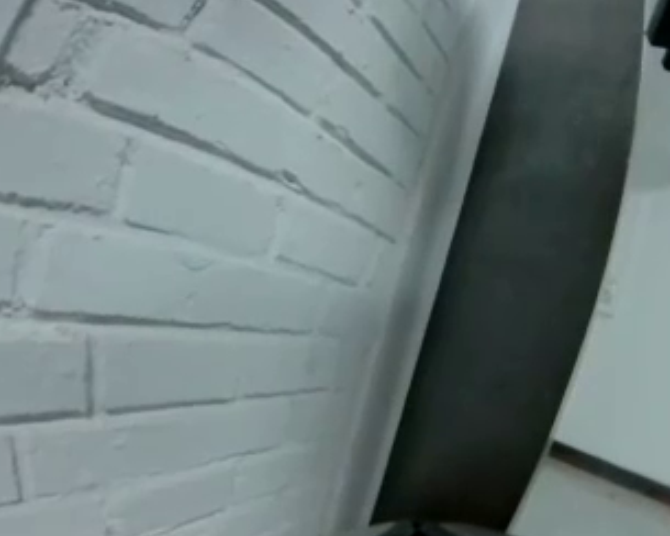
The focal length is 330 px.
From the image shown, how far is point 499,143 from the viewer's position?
42.5 centimetres

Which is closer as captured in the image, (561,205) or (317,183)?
(317,183)

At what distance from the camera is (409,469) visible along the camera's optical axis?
0.399 metres

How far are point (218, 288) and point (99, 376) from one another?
10.4 cm

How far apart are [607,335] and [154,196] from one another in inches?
128.28

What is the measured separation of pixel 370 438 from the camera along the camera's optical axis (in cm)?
40.9

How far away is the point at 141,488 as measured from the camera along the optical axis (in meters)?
0.212

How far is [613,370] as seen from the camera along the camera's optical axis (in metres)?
2.135

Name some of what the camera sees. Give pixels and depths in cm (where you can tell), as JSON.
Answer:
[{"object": "dark pillar", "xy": [530, 225], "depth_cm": 37.4}, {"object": "white brick wall", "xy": [16, 247]}]

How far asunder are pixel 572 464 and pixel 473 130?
309.6 centimetres

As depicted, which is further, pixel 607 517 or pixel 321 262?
pixel 607 517

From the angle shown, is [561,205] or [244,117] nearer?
[244,117]

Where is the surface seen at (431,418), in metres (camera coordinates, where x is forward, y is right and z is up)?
(0.397, 0.128, -0.199)

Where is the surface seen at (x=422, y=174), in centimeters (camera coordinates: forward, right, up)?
(41.5, 10.6, 12.0)

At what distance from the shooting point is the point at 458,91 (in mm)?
426

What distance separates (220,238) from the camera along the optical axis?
253 millimetres

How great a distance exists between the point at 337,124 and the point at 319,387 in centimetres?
26.7

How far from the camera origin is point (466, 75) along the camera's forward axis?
0.430m
